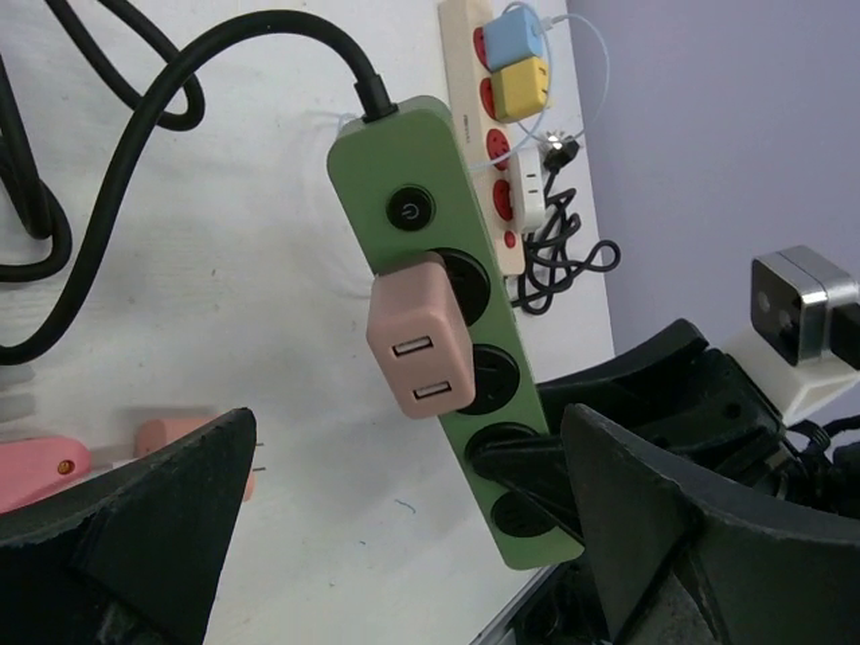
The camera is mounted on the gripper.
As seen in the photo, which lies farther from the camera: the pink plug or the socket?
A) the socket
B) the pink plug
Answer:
A
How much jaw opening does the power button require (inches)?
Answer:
0.7 inches.
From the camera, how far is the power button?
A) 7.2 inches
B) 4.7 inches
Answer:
A
